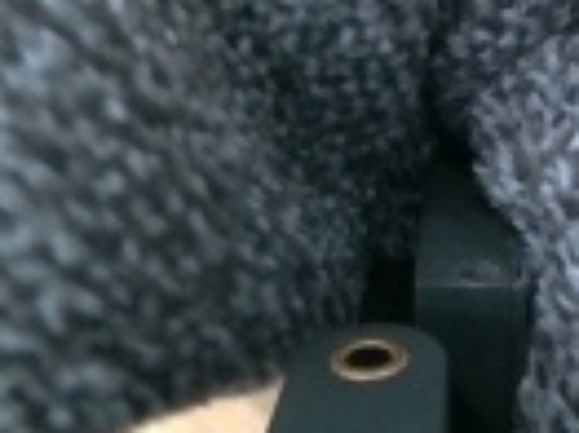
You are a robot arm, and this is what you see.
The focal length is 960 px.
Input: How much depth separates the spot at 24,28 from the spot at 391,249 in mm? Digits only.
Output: 27
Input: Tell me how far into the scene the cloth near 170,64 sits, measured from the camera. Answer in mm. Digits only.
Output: 76
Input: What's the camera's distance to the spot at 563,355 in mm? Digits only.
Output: 72
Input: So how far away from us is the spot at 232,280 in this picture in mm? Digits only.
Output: 83
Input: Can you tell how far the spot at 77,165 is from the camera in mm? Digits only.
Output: 73
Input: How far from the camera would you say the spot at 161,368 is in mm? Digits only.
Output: 80
